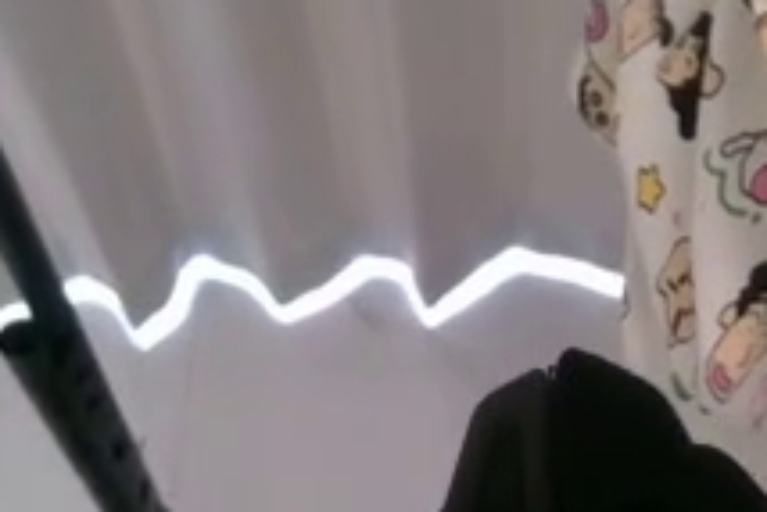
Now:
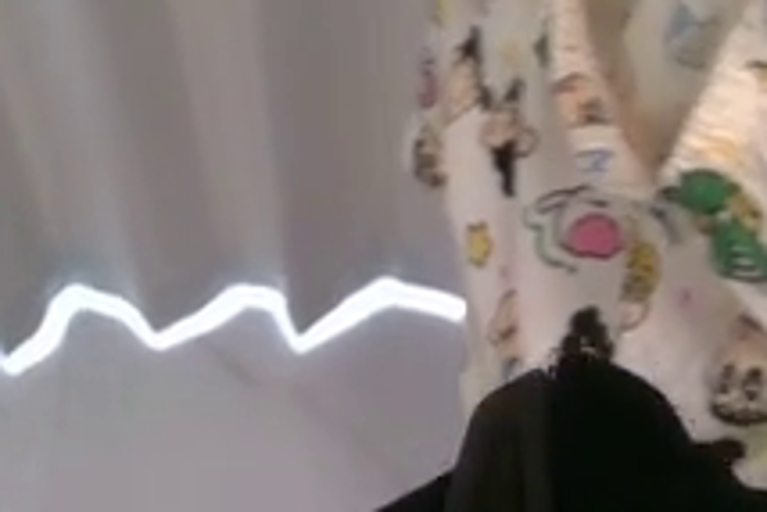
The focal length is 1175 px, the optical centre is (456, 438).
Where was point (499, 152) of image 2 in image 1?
[678, 91]
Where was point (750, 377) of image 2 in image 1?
out of view
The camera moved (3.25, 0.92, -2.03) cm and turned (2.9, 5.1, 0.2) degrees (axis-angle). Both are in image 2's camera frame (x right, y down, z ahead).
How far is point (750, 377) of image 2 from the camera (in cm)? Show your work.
Match in image 1: out of view, so can't triangulate
Estimated depth ~ 40.7 cm
